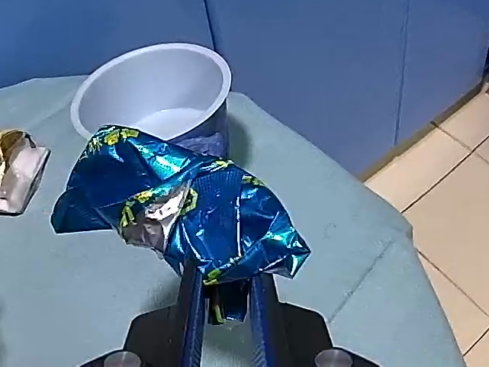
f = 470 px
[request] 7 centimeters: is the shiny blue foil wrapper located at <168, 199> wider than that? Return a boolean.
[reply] false
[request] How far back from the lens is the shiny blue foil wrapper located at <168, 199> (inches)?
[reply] Estimated at 5 inches.
